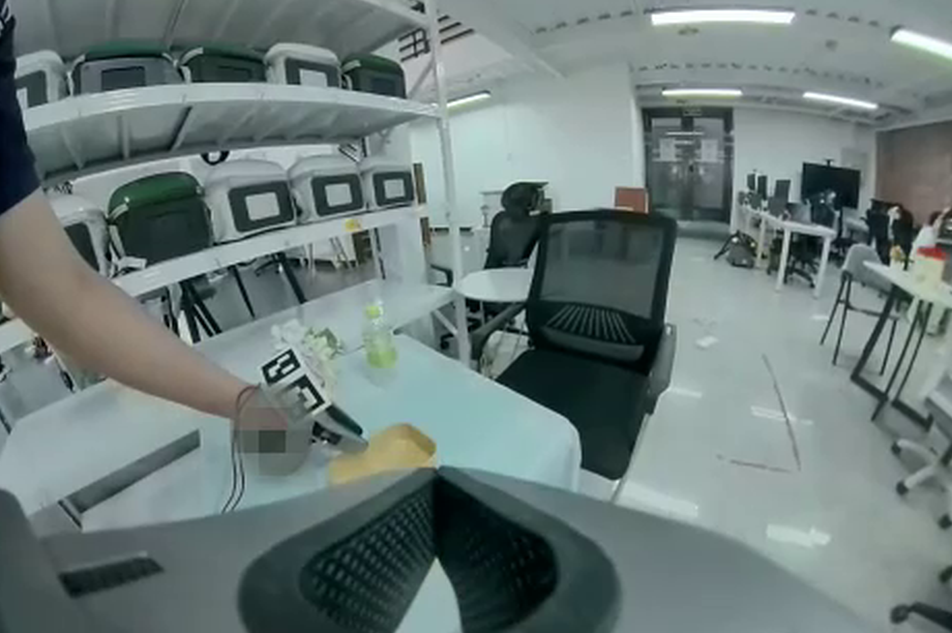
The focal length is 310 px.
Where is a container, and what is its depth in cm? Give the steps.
Pixel: (381, 454)
Endpoints: (329, 462), (433, 441)
Span in the image = √((433 − 329)² + (462 − 441)²) = 106 px
Physical span ≈ 17.1 cm
Distance from the camera = focal length × physical span / span in the image = 310 × 17.1 / 106 = 50.0 cm
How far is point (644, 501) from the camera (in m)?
0.944
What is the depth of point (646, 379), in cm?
92.6
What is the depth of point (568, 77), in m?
3.607
